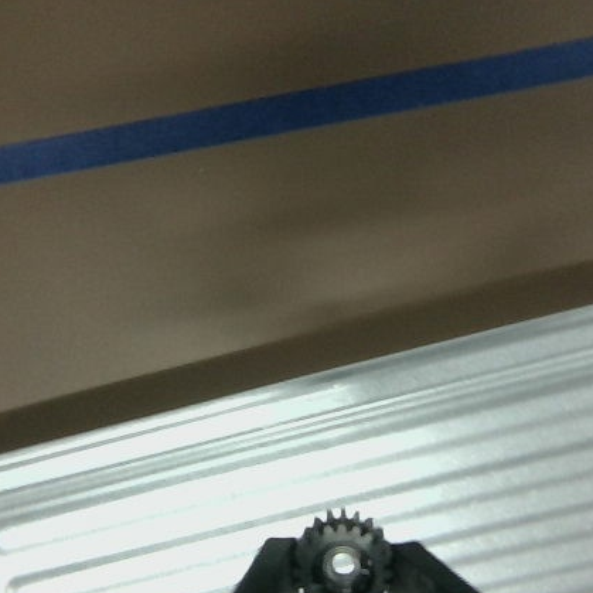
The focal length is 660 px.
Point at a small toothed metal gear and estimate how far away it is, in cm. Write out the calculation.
Position in the image: (341, 549)
Edge pixels: (296, 565), (389, 565)
Size in the image = 389 - 296 = 93 px
Real size ≈ 2.0 cm
Depth = focal length · real size / size in the image = 660 · 2.0 / 93 = 14.2 cm
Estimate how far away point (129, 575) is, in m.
0.206
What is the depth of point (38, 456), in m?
0.188
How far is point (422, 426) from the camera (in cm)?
19.6
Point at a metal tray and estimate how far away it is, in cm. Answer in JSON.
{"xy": [555, 453], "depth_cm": 19.8}
